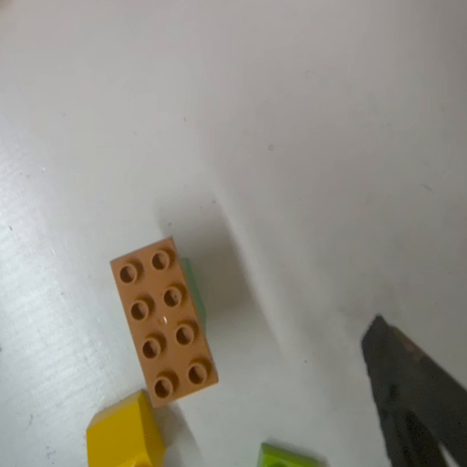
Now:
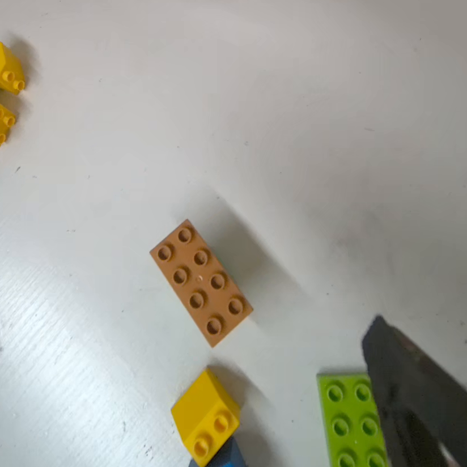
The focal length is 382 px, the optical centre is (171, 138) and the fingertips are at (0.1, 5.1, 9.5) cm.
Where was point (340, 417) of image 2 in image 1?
out of view
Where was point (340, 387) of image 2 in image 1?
out of view
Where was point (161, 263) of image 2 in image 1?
[122, 284]
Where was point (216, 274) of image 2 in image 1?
[186, 324]
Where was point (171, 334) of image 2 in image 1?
[108, 338]
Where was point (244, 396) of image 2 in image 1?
[174, 436]
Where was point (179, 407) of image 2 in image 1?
[95, 430]
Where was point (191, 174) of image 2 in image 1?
[189, 163]
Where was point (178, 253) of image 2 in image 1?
[146, 278]
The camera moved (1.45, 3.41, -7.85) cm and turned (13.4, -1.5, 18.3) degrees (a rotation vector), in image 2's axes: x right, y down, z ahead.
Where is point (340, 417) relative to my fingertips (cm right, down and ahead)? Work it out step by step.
Same point in image 1: out of view, so can't triangulate
Depth ≈ 22.7 cm
Right of the camera ≈ 10.0 cm
Down from the camera ≈ 15.5 cm
Offset = (right, down, depth) - fingertips = (10.0, 15.5, 22.7) - (0.1, 5.1, 9.5) = (9.9, 10.4, 13.2) cm
Between the fingers? no
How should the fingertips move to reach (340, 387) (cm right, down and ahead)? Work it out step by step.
Same point in image 1: out of view, so can't triangulate
Depth ≈ 23.2 cm
Right of the camera ≈ 10.2 cm
Down from the camera ≈ 14.2 cm
Offset = (right, down, depth) - fingertips = (10.2, 14.2, 23.2) - (0.1, 5.1, 9.5) = (10.1, 9.1, 13.7) cm
Between the fingers? no
